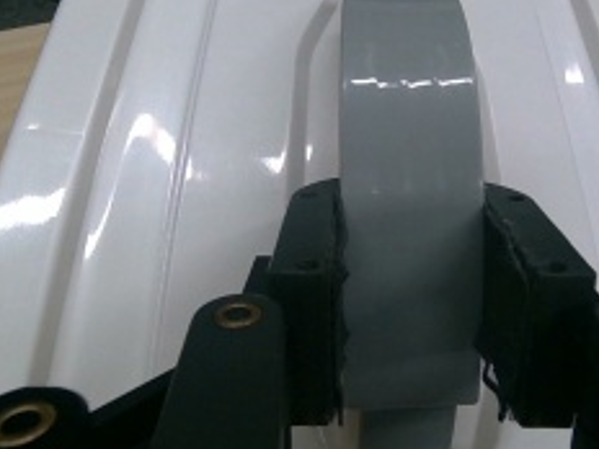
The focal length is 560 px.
**How far away does the spot at x=383, y=192 sit from the point where this was shot? Reply in plain English.**
Roughly 92 mm from the viewpoint.

**I need to know: is the spot at x=83, y=212 over 200 mm from the camera? Return a boolean.**
False

**Give the depth of the spot at x=174, y=432 relative to the camera. Reply in plain English.**
54 mm.

**From the camera's point of view, is the spot at x=153, y=86 more than 310 mm away? Return a boolean.**
False

**Along the viewing direction, how far away is the spot at x=367, y=243? Reply in plain English.**
About 94 mm from the camera.

**What's the depth of the spot at x=473, y=365 in this frame? Reply in plain English.**
I'd say 96 mm.

